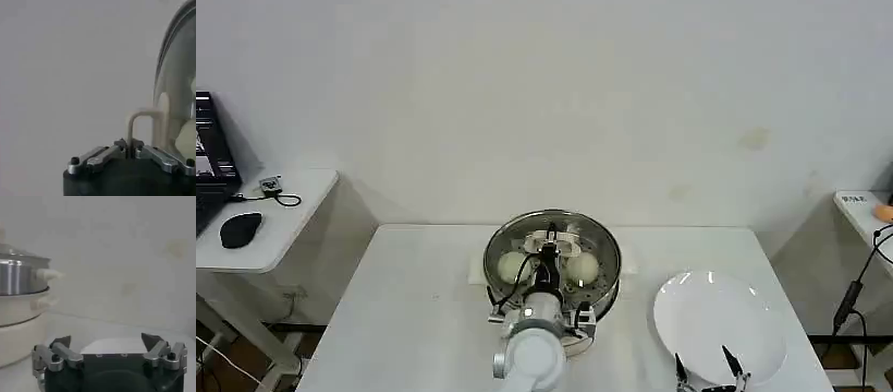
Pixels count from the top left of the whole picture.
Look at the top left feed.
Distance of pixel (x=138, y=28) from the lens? approximately 476 mm
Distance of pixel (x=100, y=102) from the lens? approximately 493 mm
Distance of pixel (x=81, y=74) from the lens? approximately 493 mm
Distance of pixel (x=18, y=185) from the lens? approximately 522 mm
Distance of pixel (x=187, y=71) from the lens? approximately 264 mm
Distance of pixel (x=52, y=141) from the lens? approximately 509 mm
